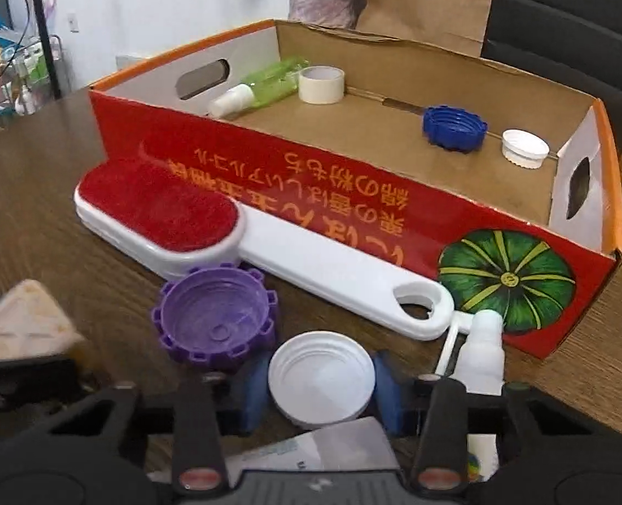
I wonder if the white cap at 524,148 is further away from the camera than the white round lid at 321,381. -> Yes
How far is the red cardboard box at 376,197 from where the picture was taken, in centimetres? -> 16.8 centimetres
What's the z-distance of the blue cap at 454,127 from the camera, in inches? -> 11.9 inches
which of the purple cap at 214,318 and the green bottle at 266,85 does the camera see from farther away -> The green bottle
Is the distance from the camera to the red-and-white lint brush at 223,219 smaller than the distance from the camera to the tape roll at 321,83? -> Yes
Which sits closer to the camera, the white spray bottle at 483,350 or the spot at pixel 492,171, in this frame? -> The white spray bottle at 483,350
